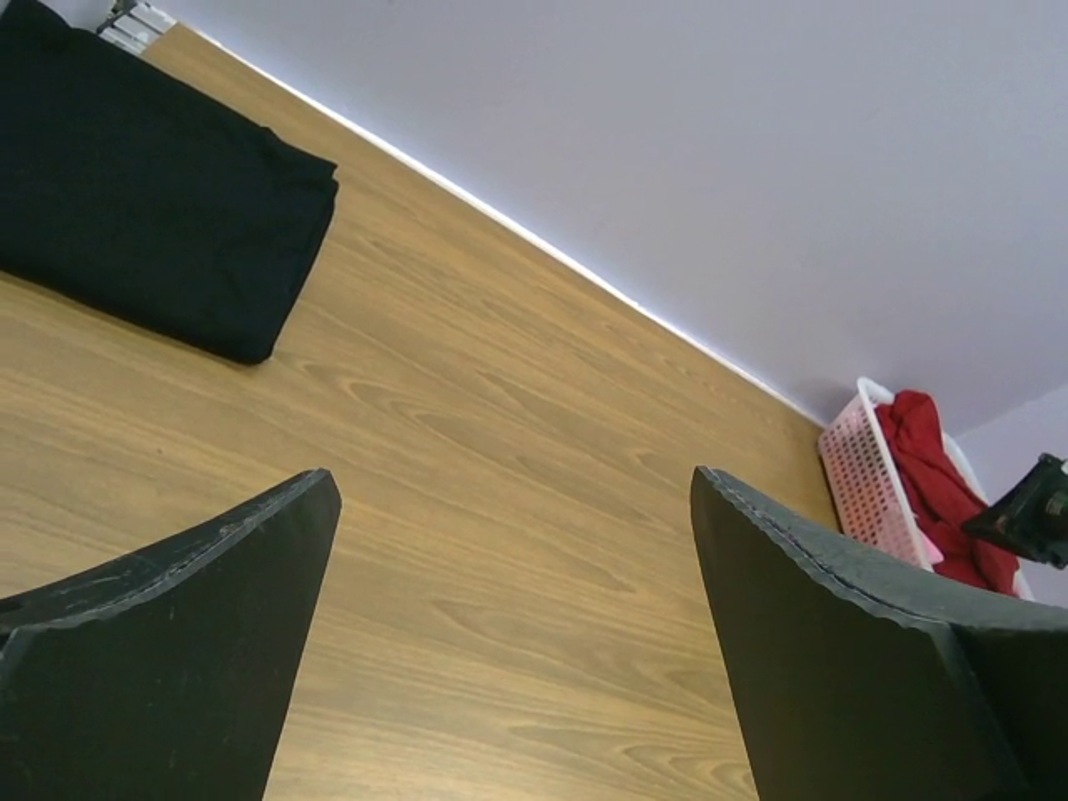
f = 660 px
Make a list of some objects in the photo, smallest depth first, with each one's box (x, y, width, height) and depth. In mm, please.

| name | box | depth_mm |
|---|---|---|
| black folded cloth | [0, 0, 337, 364] | 442 |
| white plastic basket | [818, 377, 215, 222] | 779 |

